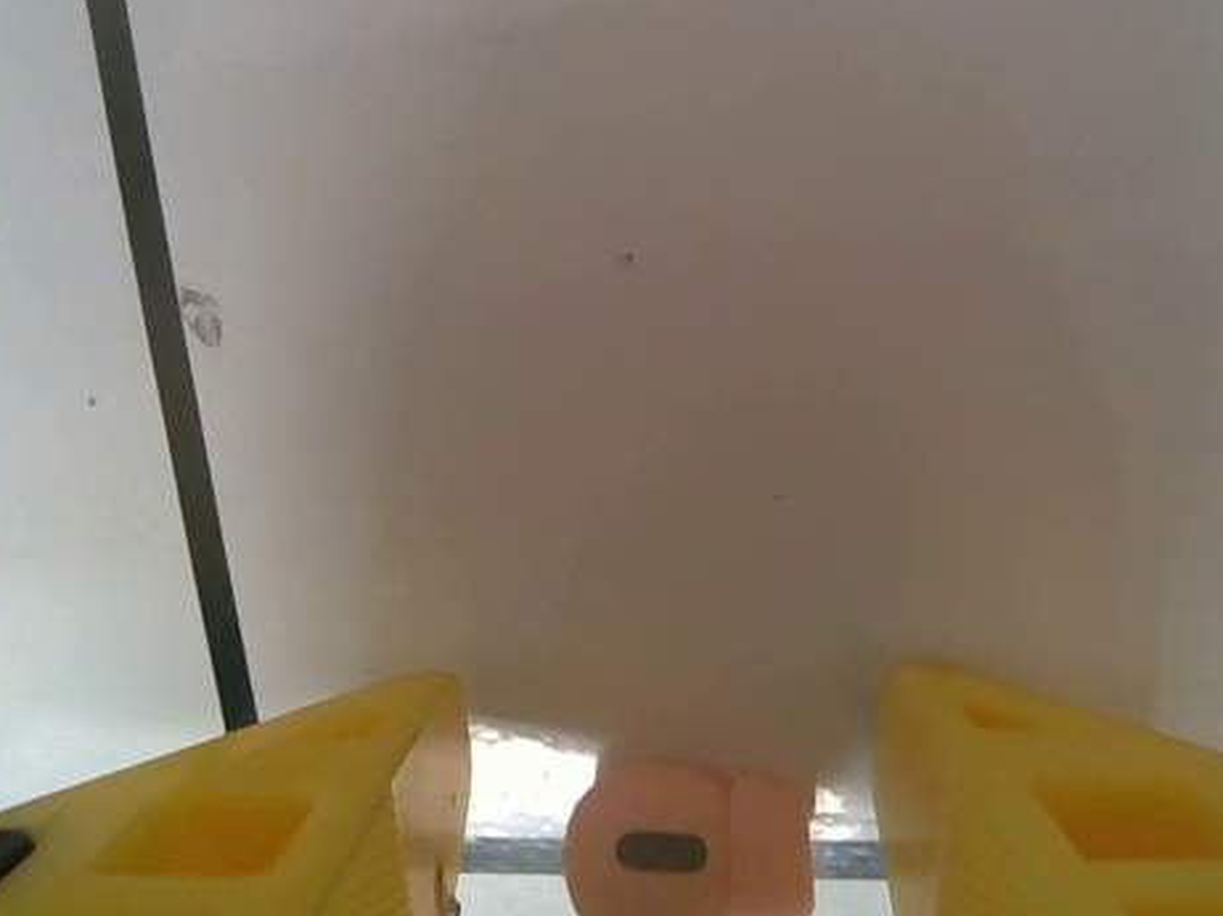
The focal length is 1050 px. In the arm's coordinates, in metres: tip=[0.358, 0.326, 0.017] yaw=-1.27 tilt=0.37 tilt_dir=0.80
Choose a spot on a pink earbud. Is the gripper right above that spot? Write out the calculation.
Pink earbud: pixel (686, 859)
Spot straight below the gripper: (674, 704)
Gap right in the image ≈ 0.003 m
Gap up in the image ≈ -0.008 m
Image right, in the arm's axes = (cos(yaw), sin(yaw)) = (cos(-1.27), sin(-1.27)) = (0.296, -0.955)
Image up, in the arm's axes = (-sin(yaw), cos(yaw)) = (0.955, 0.296)
Move = gap right × image right + gap up × image up = 0.003 × (0.296, -0.955) + (-0.008) × (0.955, 0.296) = (-0.007, -0.005) m
New position = tip + move = (0.358, 0.326) + (-0.007, -0.005) = (0.351, 0.321) m
Distance to move = √((-0.007)² + (-0.005)²) = 0.009 m
Lined up (within 0.02 m)? 0.009 < 0.02, so yes
